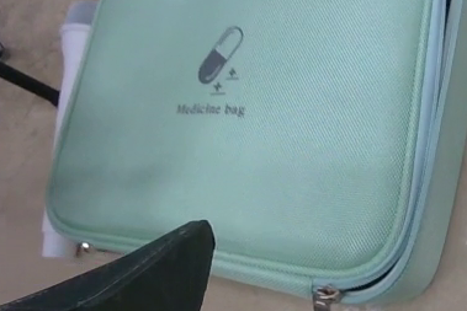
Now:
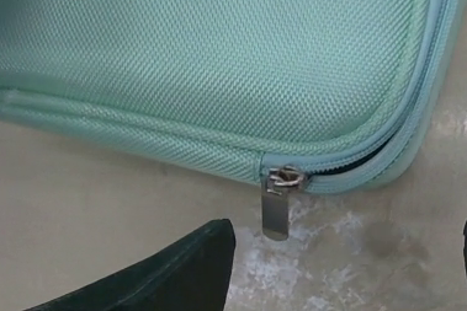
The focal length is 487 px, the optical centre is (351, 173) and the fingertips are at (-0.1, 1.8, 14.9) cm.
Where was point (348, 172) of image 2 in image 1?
[369, 288]
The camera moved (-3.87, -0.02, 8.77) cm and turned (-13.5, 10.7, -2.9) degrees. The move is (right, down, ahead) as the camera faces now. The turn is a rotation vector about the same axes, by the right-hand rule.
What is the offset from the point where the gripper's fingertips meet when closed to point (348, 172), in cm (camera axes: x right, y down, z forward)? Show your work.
In image 1: (369, 288)
Lens distortion: small
Without the rotation = (369, 288) rotated by (13.5, -10.7, 2.9) degrees = (275, 170)
Shift in x = 275 − 348 = -73 px
Pixels from centre = 275 − 351 = -76 px
Depth = (focal length × move right − pixels from centre × move ahead) / shift = (487 × (-3.87) − (-76) × 8.77) / (-73) = (-1884.69 − (-666.52)) / (-73) = -1218.17 / (-73) = 16.7 cm
Right of the camera = (x − centre x) × depth / focal length = (348 − 351) × 16.7 / 487 = -0.1 cm
Down from the camera = (y − centre y) × depth / focal length = (172 − 173) × 16.7 / 487 = 0.0 cm
From the fingertips = (right, down, depth) − fingertips = (-0.1, 0.0, 16.7) − (-0.1, 1.8, 14.9) = (0.0, -1.8, 1.8) cm
Between the fingers? no
